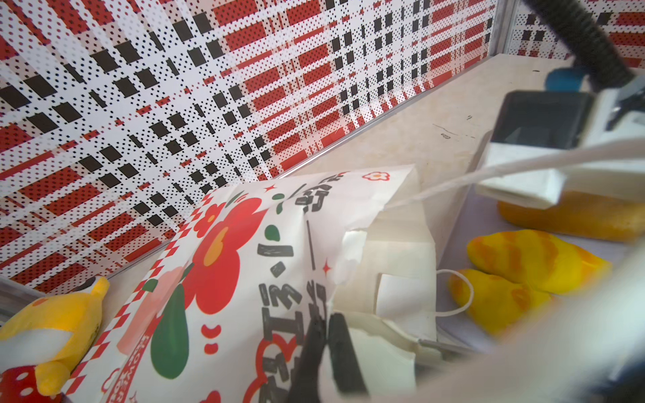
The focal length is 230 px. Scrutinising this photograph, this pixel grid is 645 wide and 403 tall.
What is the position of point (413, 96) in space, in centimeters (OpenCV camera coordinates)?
(23.7, -26.7, 62.8)

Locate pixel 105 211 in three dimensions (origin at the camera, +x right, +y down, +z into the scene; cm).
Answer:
(-39.1, 1.9, 39.7)

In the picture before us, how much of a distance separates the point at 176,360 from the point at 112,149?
0.39 metres

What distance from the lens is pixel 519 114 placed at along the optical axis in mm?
100

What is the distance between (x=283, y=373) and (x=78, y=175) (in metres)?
0.46

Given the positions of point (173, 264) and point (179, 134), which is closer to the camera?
point (173, 264)

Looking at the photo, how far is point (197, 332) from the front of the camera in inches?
4.84

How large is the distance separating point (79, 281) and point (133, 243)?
4.16 inches

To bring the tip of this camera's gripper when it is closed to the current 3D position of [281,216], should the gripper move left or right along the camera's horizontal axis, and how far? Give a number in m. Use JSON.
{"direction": "left", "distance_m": 0.028}

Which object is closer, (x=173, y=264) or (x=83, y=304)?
(x=173, y=264)

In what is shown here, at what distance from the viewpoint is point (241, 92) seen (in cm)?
42.1

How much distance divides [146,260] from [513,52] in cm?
103.8

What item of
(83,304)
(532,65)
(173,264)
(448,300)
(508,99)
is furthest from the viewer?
(532,65)

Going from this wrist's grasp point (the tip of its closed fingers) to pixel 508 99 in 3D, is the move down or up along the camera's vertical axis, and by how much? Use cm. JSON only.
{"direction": "up", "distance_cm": 9.4}

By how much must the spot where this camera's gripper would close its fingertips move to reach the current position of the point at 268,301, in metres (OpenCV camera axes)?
(-0.031, 0.000, 0.027)

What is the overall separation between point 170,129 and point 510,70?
763 mm

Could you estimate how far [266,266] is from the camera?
12.9 centimetres

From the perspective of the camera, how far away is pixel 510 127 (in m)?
0.10

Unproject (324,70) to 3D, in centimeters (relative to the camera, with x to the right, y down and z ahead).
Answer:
(-0.7, -25.9, 48.4)

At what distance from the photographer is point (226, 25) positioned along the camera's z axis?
1.176 feet

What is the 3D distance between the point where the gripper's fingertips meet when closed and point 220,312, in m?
0.07

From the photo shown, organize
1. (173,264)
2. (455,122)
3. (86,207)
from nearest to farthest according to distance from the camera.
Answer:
1. (173,264)
2. (86,207)
3. (455,122)

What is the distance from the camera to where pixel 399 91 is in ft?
2.04

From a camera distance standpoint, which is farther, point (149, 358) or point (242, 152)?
point (242, 152)

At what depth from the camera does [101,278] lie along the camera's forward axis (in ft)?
1.13

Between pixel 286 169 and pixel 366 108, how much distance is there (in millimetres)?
256
